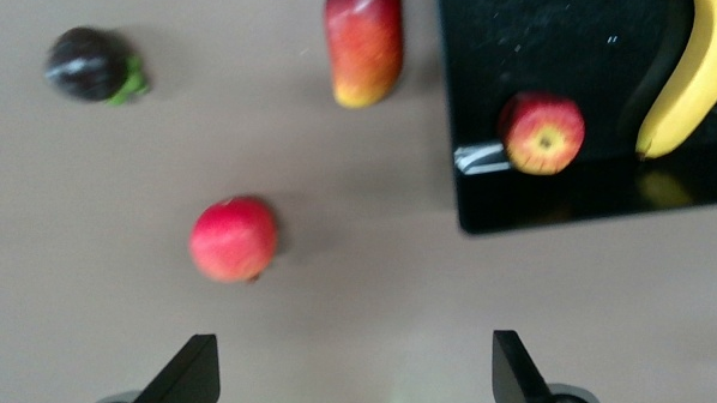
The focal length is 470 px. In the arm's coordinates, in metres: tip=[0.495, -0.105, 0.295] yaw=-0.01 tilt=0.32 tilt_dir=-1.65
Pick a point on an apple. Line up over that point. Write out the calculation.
Apple: pixel (542, 128)
Where the gripper would land: (382, 108)
Error right in the picture ≈ 0.131 m
Error up in the picture ≈ -0.001 m
Picture right, in the arm's axes = (cos(yaw), sin(yaw)) = (cos(-0.01), sin(-0.01)) = (1.000, -0.010)
Picture up, in the arm's axes = (-sin(yaw), cos(yaw)) = (0.010, 1.000)
Move = error right × picture right + error up × picture up = 0.131 × (1.000, -0.010) + (-0.001) × (0.010, 1.000) = (0.131, -0.002) m
Goal = tip + move = (0.495, -0.105) + (0.131, -0.002) = (0.626, -0.107) m
Length of the move = √(0.131² + (-0.002)²) = 0.131 m
Lined up already (within 0.02 m)? 0.131 ≥ 0.02, so no
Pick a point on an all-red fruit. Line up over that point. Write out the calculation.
All-red fruit: pixel (233, 240)
Where the gripper would land: (382, 108)
Error right in the picture ≈ -0.136 m
Error up in the picture ≈ -0.102 m
Picture right, in the arm's axes = (cos(yaw), sin(yaw)) = (cos(-0.01), sin(-0.01)) = (1.000, -0.010)
Picture up, in the arm's axes = (-sin(yaw), cos(yaw)) = (0.010, 1.000)
Move = error right × picture right + error up × picture up = -0.136 × (1.000, -0.010) + (-0.102) × (0.010, 1.000) = (-0.137, -0.101) m
Goal = tip + move = (0.495, -0.105) + (-0.137, -0.101) = (0.358, -0.206) m
Length of the move = √((-0.137)² + (-0.101)²) = 0.170 m
Lined up already (within 0.02 m)? 0.170 ≥ 0.02, so no
